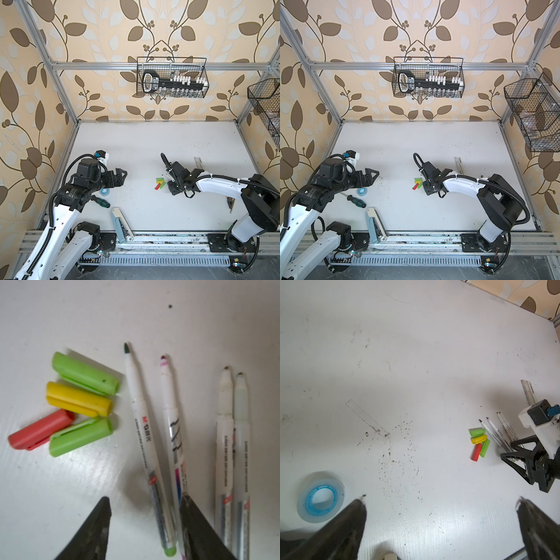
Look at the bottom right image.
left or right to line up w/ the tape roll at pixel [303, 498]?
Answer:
left
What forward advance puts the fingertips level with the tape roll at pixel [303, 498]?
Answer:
79 mm
